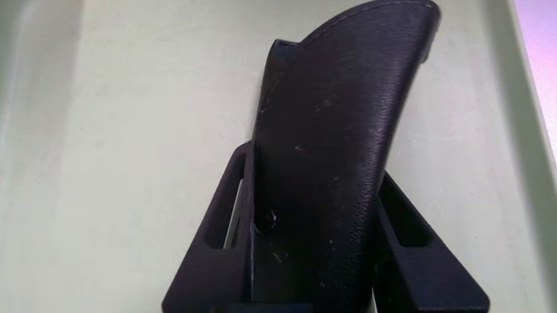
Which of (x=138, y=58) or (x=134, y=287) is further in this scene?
(x=138, y=58)

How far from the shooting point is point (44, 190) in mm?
154

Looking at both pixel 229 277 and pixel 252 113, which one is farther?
pixel 252 113

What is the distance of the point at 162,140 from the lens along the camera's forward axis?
15.6cm

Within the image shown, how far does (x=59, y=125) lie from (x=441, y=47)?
0.203 meters

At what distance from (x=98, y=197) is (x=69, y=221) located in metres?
0.018

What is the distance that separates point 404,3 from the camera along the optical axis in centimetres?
8.7

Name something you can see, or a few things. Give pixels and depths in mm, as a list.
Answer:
- pouch (337,110): 90 mm

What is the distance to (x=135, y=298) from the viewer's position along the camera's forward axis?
0.138 m

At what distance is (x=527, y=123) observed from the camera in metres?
0.144

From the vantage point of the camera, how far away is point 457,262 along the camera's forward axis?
0.072 meters

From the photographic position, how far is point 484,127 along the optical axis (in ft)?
0.482

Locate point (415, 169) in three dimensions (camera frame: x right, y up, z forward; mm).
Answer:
(64, -6, 144)

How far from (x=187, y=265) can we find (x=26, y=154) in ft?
0.465

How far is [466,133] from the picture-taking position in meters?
0.147

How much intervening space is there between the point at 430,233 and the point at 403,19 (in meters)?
0.059

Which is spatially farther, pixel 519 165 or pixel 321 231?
pixel 519 165

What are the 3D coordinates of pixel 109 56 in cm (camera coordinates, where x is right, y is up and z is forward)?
(-9.3, 5.5, 17.1)
